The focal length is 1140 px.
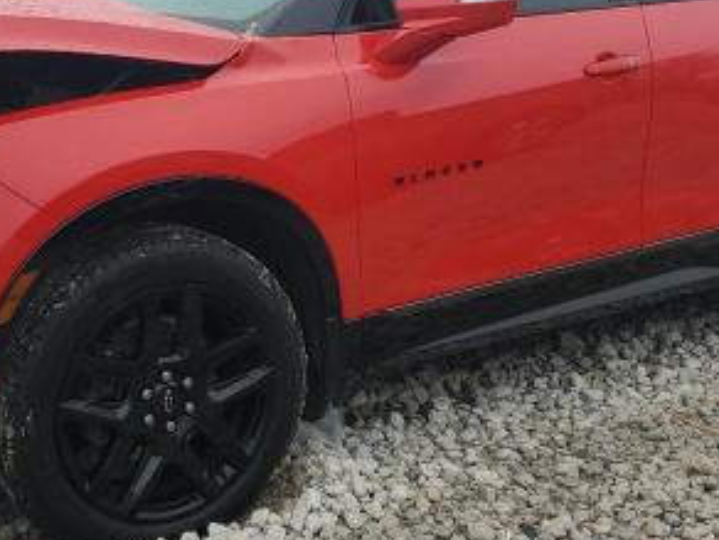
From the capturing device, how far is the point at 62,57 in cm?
246

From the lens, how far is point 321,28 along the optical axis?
2800 millimetres

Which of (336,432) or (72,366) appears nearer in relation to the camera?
(72,366)

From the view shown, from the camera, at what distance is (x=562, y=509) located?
3.04 m

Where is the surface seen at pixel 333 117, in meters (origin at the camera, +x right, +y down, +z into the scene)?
(-0.06, -0.36, 2.71)

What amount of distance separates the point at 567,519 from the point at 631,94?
1.21 meters

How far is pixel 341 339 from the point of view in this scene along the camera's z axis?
2890 mm

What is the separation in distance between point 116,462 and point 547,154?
143cm

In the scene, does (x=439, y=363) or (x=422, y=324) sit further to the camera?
(x=439, y=363)

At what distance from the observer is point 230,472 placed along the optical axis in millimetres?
2743

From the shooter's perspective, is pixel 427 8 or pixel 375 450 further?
pixel 375 450

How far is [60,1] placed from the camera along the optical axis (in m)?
2.72

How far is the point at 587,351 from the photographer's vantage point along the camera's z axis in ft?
13.4

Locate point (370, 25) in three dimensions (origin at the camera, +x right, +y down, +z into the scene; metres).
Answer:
(0.03, -0.61, 2.85)

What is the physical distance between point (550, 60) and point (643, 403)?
1214 mm

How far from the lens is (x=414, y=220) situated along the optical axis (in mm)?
2918

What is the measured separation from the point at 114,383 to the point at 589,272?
1.54 meters

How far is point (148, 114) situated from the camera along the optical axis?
8.15ft

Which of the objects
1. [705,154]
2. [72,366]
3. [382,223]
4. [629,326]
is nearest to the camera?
[72,366]

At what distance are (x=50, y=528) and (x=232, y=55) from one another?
1153 mm

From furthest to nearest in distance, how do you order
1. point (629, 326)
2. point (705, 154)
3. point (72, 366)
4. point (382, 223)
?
point (629, 326)
point (705, 154)
point (382, 223)
point (72, 366)

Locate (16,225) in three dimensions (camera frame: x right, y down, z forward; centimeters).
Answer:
(-71, -9, 229)

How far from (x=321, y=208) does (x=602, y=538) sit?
107cm
